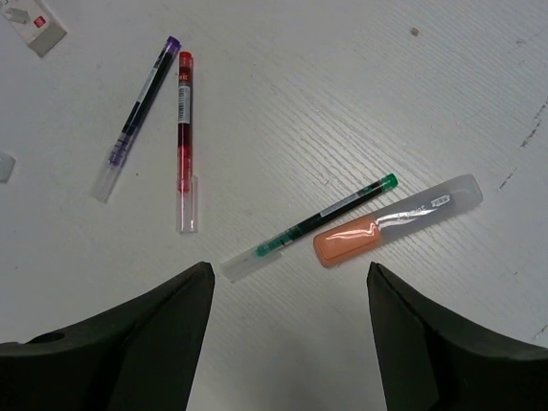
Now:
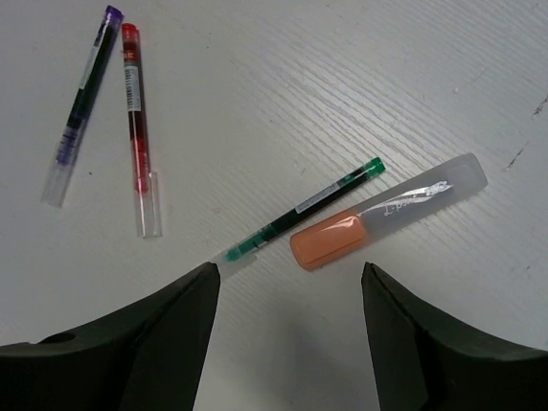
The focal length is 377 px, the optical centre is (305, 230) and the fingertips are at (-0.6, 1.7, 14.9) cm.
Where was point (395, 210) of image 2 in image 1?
[405, 218]
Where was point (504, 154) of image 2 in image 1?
[497, 177]
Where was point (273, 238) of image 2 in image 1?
[298, 237]
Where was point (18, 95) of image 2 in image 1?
[80, 104]
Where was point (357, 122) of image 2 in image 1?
[375, 144]
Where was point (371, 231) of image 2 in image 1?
[384, 235]
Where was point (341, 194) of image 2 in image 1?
[359, 202]
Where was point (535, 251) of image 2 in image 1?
[521, 259]
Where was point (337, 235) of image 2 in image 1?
[354, 237]
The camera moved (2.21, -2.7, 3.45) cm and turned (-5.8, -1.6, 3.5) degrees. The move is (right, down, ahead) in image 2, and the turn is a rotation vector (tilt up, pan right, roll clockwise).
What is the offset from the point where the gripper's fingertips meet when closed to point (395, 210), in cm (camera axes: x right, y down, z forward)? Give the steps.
Same point in image 1: (405, 218)
Lens distortion: small
With the camera's turn undone = (405, 218) rotated by (5.8, 1.6, -3.5) degrees = (415, 173)
Shift in y = 173 - 210 = -37 px
Pixels from centre = 173 - 230 = -57 px
Depth = (focal length · move down - pixels from centre · move ahead) / shift = (377 · (-2.7) - (-57) · 3.45) / (-37) = (-1017.9 - (-196.65)) / (-37) = -821.25 / (-37) = 22.2 cm
Right of the camera = (x - centre x) · depth / focal length = (395 - 305) · 22.2 / 377 = 5.3 cm
Down from the camera = (y - centre y) · depth / focal length = (210 - 230) · 22.2 / 377 = -1.2 cm
From the fingertips = (right, down, depth) - fingertips = (5.3, -1.2, 22.2) - (-0.6, 1.7, 14.9) = (5.9, -2.9, 7.3) cm
Would closing now pinch that exact spot? no
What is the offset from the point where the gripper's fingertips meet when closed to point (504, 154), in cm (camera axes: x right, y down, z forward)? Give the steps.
Same point in image 1: (497, 177)
Lens distortion: small
With the camera's turn undone = (497, 177) rotated by (5.8, 1.6, -3.5) degrees = (510, 124)
Shift in y = 124 - 154 = -30 px
Pixels from centre = 124 - 230 = -106 px
Depth = (focal length · move down - pixels from centre · move ahead) / shift = (377 · (-2.7) - (-106) · 3.45) / (-30) = (-1017.9 - (-365.7)) / (-30) = -652.2 / (-30) = 21.7 cm
Right of the camera = (x - centre x) · depth / focal length = (504 - 305) · 21.7 / 377 = 11.5 cm
Down from the camera = (y - centre y) · depth / focal length = (154 - 230) · 21.7 / 377 = -4.4 cm
From the fingertips = (right, down, depth) - fingertips = (11.5, -4.4, 21.7) - (-0.6, 1.7, 14.9) = (12.1, -6.1, 6.8) cm
Would closing now pinch that exact spot? no
